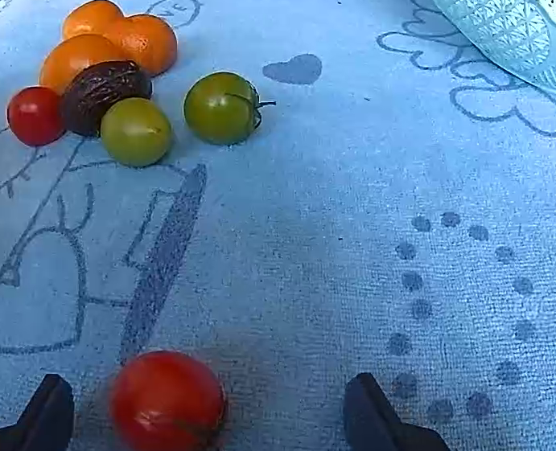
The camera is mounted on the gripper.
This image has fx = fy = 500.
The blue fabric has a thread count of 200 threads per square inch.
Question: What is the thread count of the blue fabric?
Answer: The blue fabric has a thread count of 200 threads per square inch.

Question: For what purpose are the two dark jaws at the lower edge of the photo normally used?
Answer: They are normally used for grasping and holding objects.

Question: Does the point at (x=341, y=415) lie farther from the camera than the blue towel located at (x=372, y=254)?
Answer: no

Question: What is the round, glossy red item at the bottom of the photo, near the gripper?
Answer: It is a tomato.

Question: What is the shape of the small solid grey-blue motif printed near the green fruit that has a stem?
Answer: The motif is heart-shaped.

Question: Does the red tomato located at (x=169, y=404) lie farther from the camera than the point at (x=326, y=189)?
Answer: no

Question: Which one's nearer, the point at (x=31, y=212) or the point at (x=543, y=141)?
Answer: the point at (x=31, y=212)

